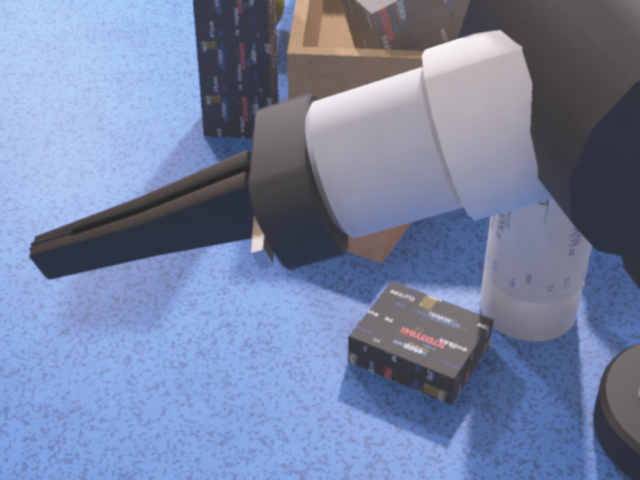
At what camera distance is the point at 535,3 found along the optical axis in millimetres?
426

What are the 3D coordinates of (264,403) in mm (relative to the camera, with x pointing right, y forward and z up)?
(-40, 799, -118)

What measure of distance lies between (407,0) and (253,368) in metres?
0.345

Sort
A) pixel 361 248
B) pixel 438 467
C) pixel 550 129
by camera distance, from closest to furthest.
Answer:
pixel 550 129 → pixel 438 467 → pixel 361 248

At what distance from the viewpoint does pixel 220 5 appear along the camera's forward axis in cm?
95.9

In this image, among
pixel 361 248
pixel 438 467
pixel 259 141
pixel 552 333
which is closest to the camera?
pixel 259 141

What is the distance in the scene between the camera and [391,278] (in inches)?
35.46

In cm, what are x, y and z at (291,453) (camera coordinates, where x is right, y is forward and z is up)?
(-2.0, 76.5, -14.7)

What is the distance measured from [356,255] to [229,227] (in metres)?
0.446

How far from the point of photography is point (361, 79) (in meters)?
0.948

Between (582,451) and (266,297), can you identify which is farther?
(266,297)

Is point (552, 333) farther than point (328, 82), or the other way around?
point (328, 82)

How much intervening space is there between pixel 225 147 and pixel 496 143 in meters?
0.637

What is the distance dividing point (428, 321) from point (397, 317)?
0.076 feet

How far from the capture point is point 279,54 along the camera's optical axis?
1164mm

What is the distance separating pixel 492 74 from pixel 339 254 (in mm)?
98

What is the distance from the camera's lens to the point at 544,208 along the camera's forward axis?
76.4 centimetres

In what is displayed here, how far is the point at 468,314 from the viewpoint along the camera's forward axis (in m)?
0.829

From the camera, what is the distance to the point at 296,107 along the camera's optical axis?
18.75 inches

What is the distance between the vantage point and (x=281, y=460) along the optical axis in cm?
76.0

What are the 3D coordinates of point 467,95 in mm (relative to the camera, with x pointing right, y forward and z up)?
(56, 425, 55)

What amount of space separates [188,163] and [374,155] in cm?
59.8

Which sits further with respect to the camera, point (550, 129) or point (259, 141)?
point (259, 141)
